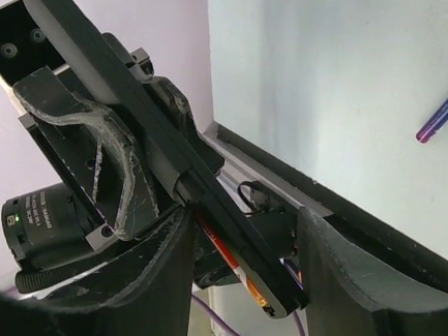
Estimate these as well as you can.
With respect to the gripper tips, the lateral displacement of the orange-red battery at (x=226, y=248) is 0.7 cm to the left.
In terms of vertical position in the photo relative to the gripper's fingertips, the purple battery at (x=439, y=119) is further up.
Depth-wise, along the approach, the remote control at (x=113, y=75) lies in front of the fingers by 2.6 cm.
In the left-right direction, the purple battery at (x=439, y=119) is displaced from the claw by 13.9 cm to the right.
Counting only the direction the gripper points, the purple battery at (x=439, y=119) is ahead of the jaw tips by 13.4 cm.
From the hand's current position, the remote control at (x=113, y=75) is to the left.
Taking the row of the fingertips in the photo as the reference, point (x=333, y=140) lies above it.
